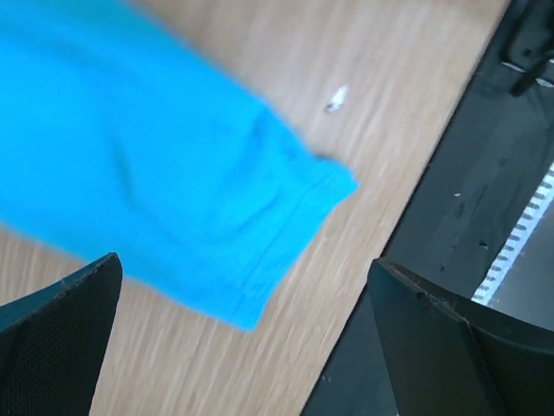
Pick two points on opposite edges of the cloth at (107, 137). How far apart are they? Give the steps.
Physical size ≈ 18.7 cm
Opposite edges: (59, 247), (158, 24)
Size in the image = sqrt((158 - 59)^2 + (247 - 24)^2) = 244 px
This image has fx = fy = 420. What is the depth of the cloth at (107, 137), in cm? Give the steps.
Depth = focal length * physical size / size in the image = 420 * 18.7 / 244 = 32.2 cm
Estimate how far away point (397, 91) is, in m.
0.321
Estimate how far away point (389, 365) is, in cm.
13.1
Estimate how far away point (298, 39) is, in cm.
29.9
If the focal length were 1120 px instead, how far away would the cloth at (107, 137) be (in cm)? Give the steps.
Depth = focal length * physical size / size in the image = 1120 * 18.7 / 244 = 85.8 cm
